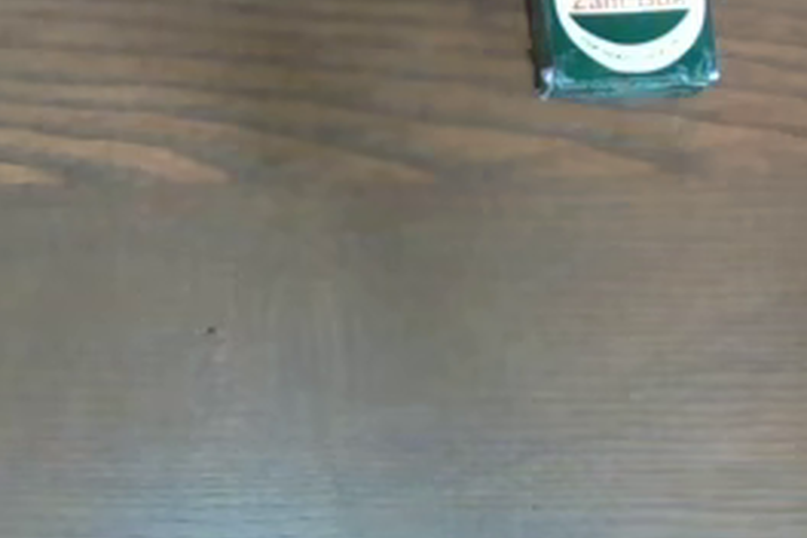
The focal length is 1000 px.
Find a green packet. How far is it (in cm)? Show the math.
Pixel: (622, 7)
Edges: (533, 14), (707, 2)
Size in pixels = √((707 - 533)² + (14 - 2)²) = 174 px
Actual size ≈ 6.4 cm
Distance = focal length · actual size / size in pixels = 1000 · 6.4 / 174 = 36.8 cm
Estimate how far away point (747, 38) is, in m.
0.391
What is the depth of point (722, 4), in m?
0.393
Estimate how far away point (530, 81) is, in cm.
38.0
